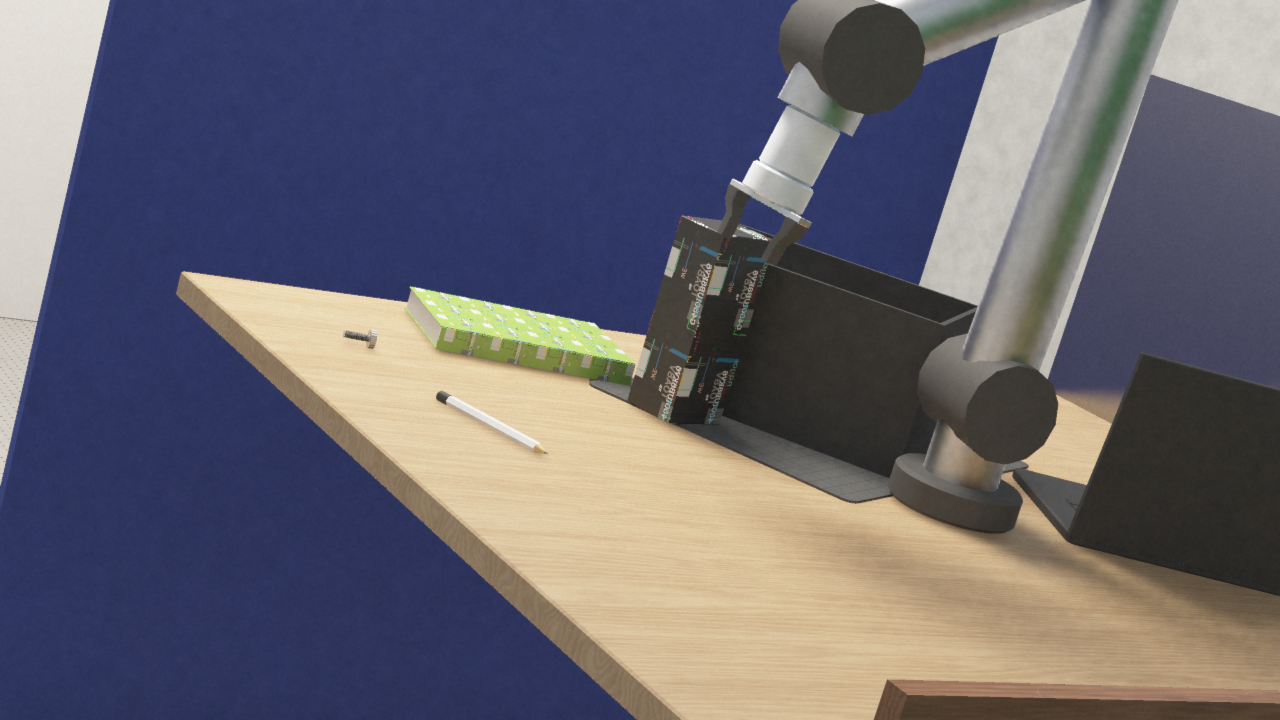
(1) dist the laptop near (1180, 478) to the box near (699, 322)?
[1] 0.51 m
[2] 1.03 m
Solution: [1] 0.51 m
(2) dist the bolt near (363, 337) to the book near (518, 336)?
[1] 0.09 m
[2] 0.19 m
[3] 0.13 m
[4] 0.06 m
Solution: [2] 0.19 m
(3) dist pixel (918, 436) to pixel (85, 292)?
[1] 1.01 m
[2] 0.51 m
Solution: [1] 1.01 m
(4) dist pixel (1264, 377) to pixel (338, 639)?
[1] 1.26 m
[2] 1.97 m
Solution: [1] 1.26 m
(5) dist pixel (732, 374) to pixel (885, 394)?
[1] 0.16 m
[2] 0.25 m
Solution: [1] 0.16 m
(6) What's nearer the camera in this picture, the laptop near (1180, 478) or pixel (1264, 377)?
[1] pixel (1264, 377)
[2] the laptop near (1180, 478)
Solution: [2] the laptop near (1180, 478)
(7) Camera-to-box near (699, 322) range?
[1] 3.67 m
[2] 1.24 m
[3] 6.30 m
[4] 2.13 m
Solution: [4] 2.13 m
